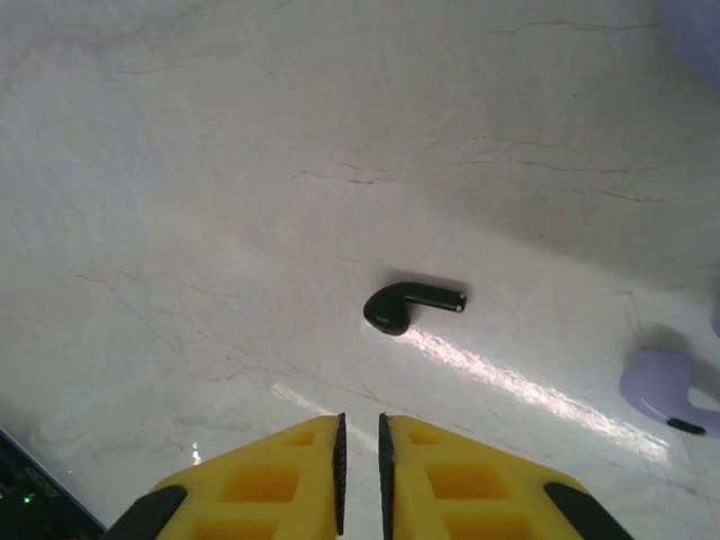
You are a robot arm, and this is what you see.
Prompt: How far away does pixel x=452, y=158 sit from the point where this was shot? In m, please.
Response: 0.123

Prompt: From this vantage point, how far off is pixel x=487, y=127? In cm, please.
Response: 11.6

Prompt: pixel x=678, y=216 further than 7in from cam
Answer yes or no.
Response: No

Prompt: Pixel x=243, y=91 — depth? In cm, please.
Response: 15.3

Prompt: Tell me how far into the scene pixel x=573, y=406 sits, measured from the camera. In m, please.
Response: 0.127

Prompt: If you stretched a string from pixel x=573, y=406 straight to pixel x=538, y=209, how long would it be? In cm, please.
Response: 5.9

